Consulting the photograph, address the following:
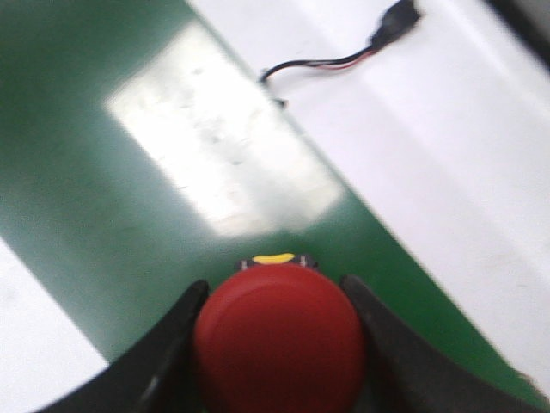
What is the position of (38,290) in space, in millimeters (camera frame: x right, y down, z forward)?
(-152, 61, 278)

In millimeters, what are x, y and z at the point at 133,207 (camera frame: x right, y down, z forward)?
(-71, 6, 218)

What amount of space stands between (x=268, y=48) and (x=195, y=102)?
101mm

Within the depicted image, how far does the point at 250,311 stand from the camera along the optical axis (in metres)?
0.09

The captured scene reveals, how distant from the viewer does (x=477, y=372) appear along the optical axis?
8.46 inches

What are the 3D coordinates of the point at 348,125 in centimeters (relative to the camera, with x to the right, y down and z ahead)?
(5.4, -5.0, 29.9)

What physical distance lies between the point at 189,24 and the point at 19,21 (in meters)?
0.09

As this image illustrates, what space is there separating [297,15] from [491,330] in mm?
256

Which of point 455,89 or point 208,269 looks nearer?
point 208,269

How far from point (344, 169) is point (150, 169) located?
0.14 metres

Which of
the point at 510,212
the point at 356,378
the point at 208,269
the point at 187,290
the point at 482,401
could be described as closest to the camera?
the point at 482,401

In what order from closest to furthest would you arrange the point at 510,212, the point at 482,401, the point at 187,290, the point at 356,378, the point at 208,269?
the point at 482,401
the point at 356,378
the point at 187,290
the point at 208,269
the point at 510,212

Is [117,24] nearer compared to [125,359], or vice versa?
[125,359]

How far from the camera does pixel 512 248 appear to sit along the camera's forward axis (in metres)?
0.29

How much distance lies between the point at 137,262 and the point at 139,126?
7.1 centimetres

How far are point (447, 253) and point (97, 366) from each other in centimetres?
24.3

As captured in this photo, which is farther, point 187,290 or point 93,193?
point 93,193

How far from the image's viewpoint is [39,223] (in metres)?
0.22

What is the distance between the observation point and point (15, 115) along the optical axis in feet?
0.74

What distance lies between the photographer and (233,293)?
0.09 m

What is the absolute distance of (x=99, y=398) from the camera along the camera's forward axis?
0.07 m

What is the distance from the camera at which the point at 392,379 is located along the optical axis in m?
0.07

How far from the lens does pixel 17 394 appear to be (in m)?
0.27
